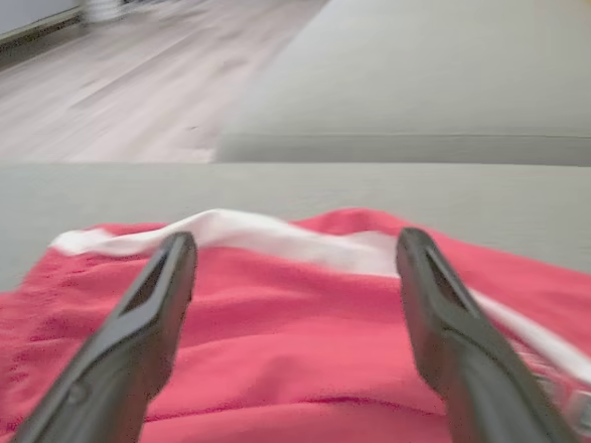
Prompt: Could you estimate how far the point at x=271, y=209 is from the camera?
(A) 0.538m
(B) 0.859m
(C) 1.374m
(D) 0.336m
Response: D

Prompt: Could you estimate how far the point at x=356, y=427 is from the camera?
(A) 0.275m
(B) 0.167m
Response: B

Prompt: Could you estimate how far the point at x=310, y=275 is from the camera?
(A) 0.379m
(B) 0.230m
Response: B

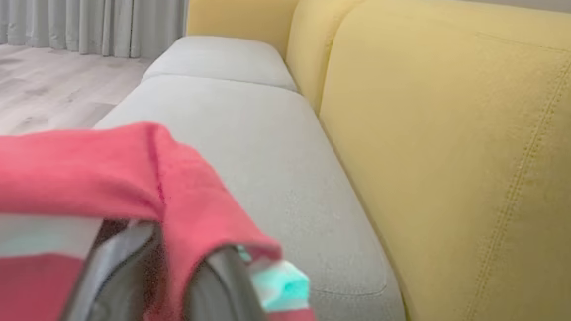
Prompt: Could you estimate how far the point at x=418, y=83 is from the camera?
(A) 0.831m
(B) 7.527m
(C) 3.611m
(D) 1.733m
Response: A

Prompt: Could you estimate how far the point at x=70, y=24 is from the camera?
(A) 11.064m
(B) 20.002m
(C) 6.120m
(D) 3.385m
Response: D

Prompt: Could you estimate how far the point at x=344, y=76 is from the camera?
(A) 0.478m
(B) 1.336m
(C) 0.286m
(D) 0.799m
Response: B

